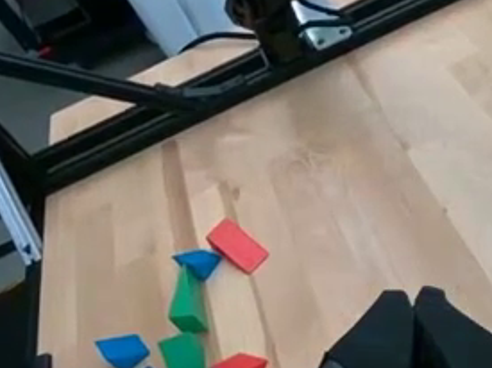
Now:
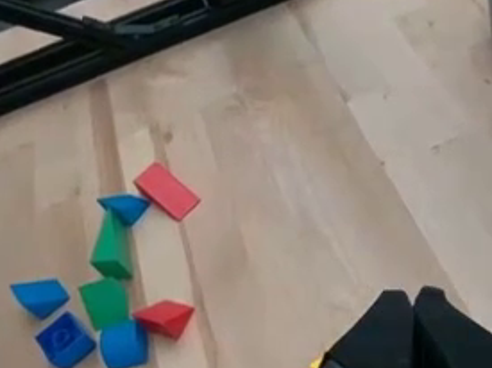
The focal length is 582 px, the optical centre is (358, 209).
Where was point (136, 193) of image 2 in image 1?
[209, 249]
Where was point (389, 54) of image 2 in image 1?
[445, 101]
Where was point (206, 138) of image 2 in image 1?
[272, 192]
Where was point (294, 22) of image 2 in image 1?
[351, 75]
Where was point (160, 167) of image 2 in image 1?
[229, 222]
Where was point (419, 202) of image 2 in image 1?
[484, 248]
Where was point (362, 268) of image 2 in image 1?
hidden
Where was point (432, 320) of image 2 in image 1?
on the gripper
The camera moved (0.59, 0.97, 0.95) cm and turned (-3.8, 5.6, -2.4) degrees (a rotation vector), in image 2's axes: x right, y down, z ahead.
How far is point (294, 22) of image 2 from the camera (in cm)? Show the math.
Same point in image 1: (351, 75)
Lens distortion: small
Corrected for the turn = (351, 75) rotated by (3.8, -5.6, 2.4) degrees = (300, 31)
Disparity in y = 31 - 22 = 9 px, too small to triangulate
Estimated depth ≈ 69.6 cm
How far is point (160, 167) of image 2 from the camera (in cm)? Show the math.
Same point in image 1: (229, 222)
Lens distortion: small
Corrected for the turn = (229, 222) rotated by (3.8, -5.6, 2.4) degrees = (168, 176)
Disparity in y = 176 - 167 = 9 px, too small to triangulate
Estimated depth ≈ 56.7 cm
